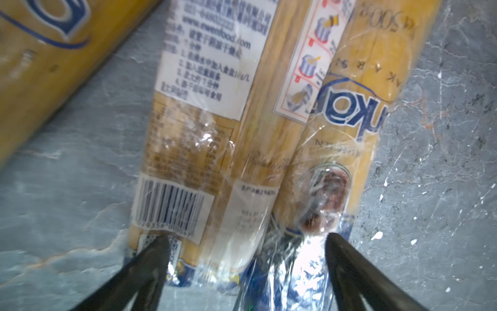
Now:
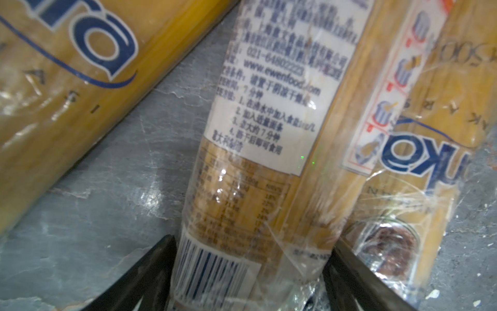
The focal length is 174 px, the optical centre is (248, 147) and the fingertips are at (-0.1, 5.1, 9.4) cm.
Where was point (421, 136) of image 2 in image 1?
[355, 93]
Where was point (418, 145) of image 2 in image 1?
[352, 100]
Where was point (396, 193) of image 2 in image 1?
[336, 142]
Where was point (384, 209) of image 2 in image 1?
[327, 156]
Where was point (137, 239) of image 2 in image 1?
[110, 195]
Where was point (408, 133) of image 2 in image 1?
[346, 90]
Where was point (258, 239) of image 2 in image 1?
[209, 174]
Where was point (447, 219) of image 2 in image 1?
[371, 160]
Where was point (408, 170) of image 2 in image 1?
[345, 122]
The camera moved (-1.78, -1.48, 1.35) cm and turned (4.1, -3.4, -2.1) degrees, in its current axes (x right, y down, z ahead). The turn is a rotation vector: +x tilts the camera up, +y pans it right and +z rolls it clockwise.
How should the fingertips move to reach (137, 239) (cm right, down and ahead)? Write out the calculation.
Match in image 1: (110, 195)
Lens distortion: small, but non-square pixels can throw off triangulation
Depth by eye: about 9.5 cm
Right of the camera: about -6.1 cm
Down from the camera: about 4.7 cm
From the fingertips = (right, down, depth) - fingertips = (-6.1, 4.7, 9.5) - (-0.1, 5.1, 9.4) = (-6.0, -0.4, 0.1) cm
Is that point where the fingertips would close? no
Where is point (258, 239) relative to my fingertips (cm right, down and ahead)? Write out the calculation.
Match in image 1: (209, 174)
Lens distortion: small
With the camera's turn undone = (209, 174) rotated by (-4.1, 3.4, 2.1) degrees = (218, 185)
Disparity in y = 185 - 239 = -54 px
Pixels from centre = 185 - 147 = 38 px
Depth = (focal length * move down - pixels from centre * move ahead) / disparity = (174 * (-1.48) - 38 * 1.35) / (-54) = (-257.52 - 51.3) / (-54) = -308.82 / (-54) = 5.7 cm
Right of the camera: about 0.3 cm
Down from the camera: about 2.8 cm
From the fingertips = (right, down, depth) - fingertips = (0.3, 2.8, 5.7) - (-0.1, 5.1, 9.4) = (0.4, -2.3, -3.7) cm
Is that point where the fingertips would close? no
